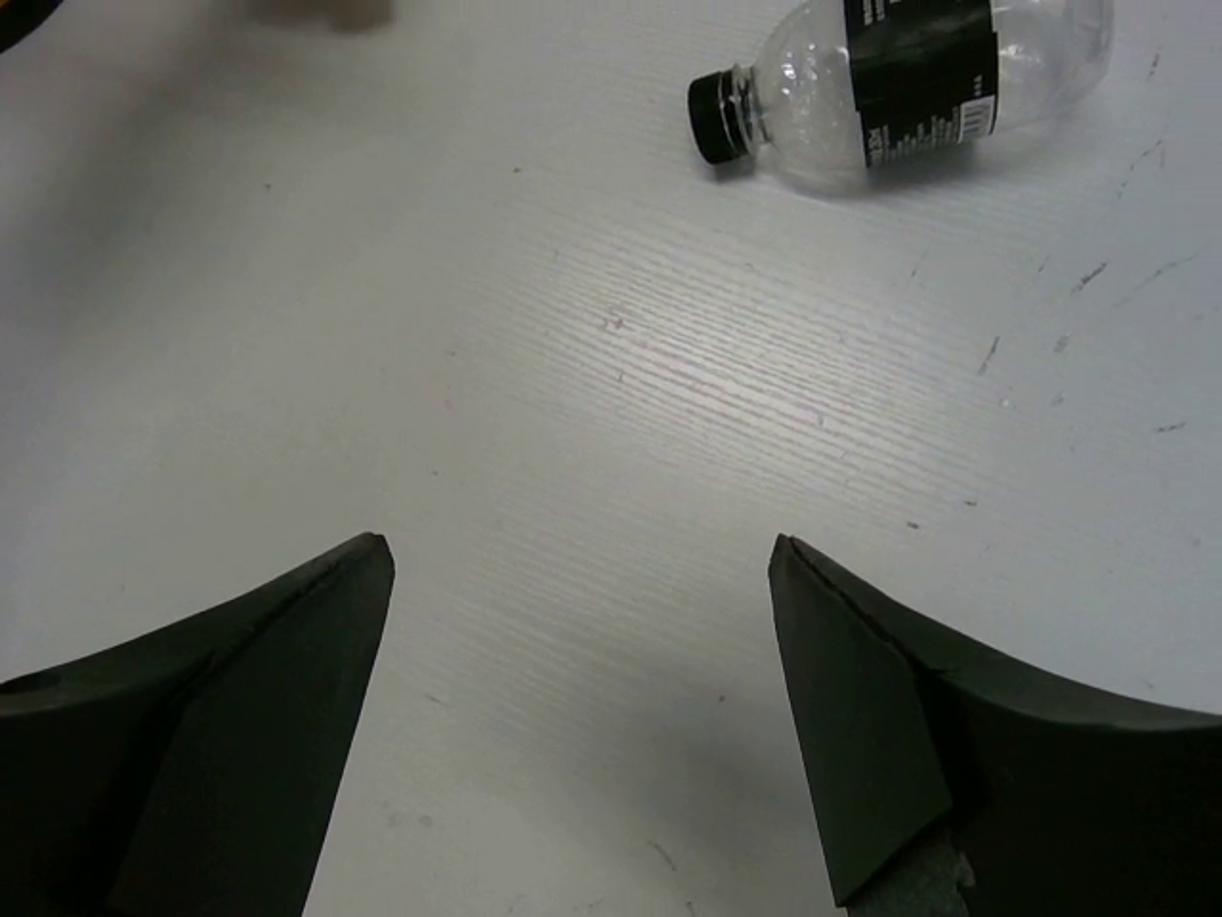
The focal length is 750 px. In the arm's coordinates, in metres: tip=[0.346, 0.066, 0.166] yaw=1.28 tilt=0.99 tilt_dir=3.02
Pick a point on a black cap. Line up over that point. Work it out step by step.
Black cap: at (715, 113)
Going straight down, the gripper lands at: (688, 544)
Error right in the picture ≈ 0.014 m
Error up in the picture ≈ 0.161 m
Picture right, in the arm's axes = (cos(yaw), sin(yaw)) = (cos(1.28), sin(1.28)) = (0.287, 0.958)
Picture up, in the arm's axes = (-sin(yaw), cos(yaw)) = (-0.958, 0.287)
Move = error right × picture right + error up × picture up = 0.014 × (0.287, 0.958) + 0.161 × (-0.958, 0.287) = (-0.150, 0.060) m
New position = tip + move = (0.346, 0.066) + (-0.150, 0.060) = (0.196, 0.126) m
Length of the move = √((-0.150)² + 0.060²) = 0.162 m
Lined up to begin with (within 0.02 m)? 0.162 ≥ 0.02, so no
